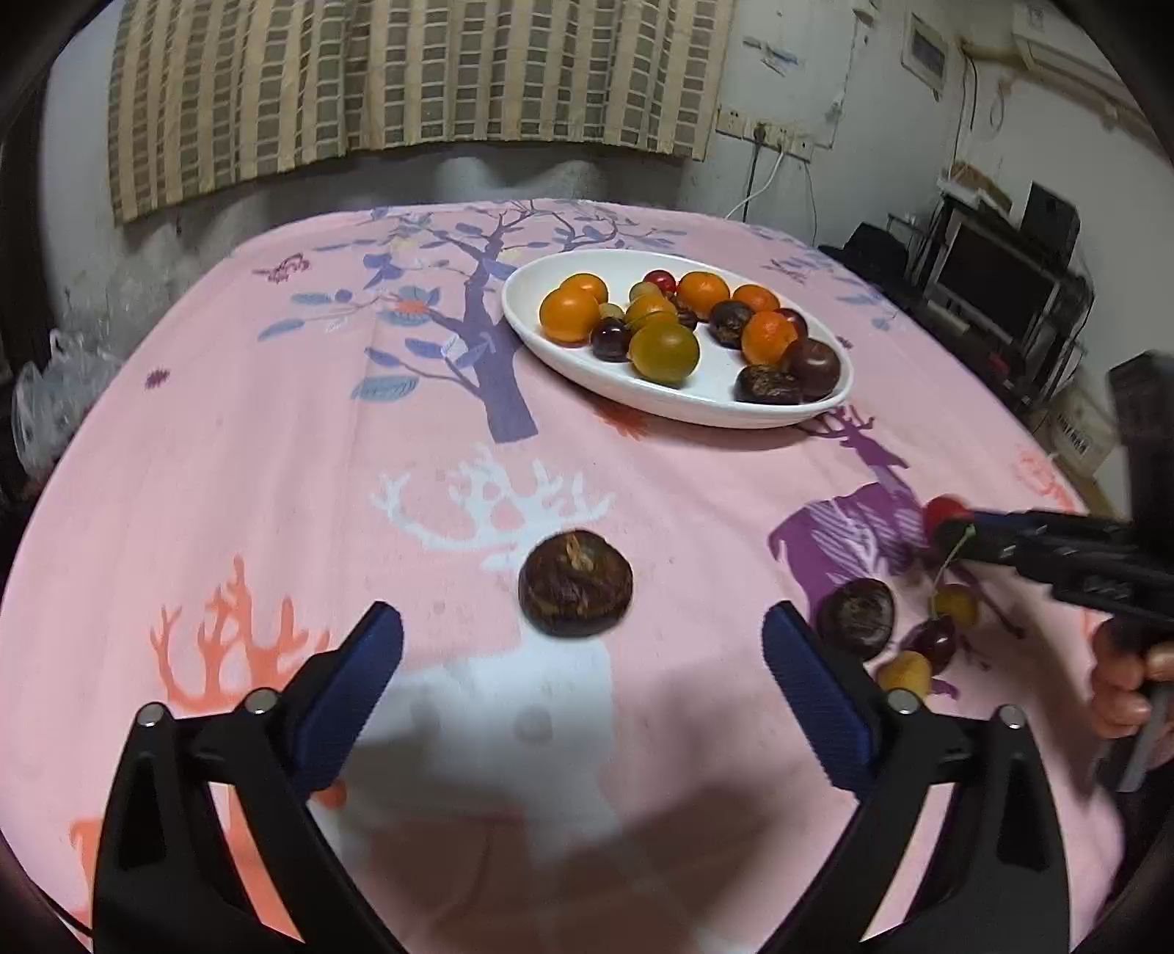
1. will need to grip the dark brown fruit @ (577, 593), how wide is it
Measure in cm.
4.1 cm
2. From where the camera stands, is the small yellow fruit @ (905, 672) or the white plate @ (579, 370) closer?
The small yellow fruit
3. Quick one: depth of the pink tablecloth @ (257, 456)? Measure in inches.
7.5 in
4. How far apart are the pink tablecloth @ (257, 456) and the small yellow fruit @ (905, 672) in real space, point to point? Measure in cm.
31.8 cm
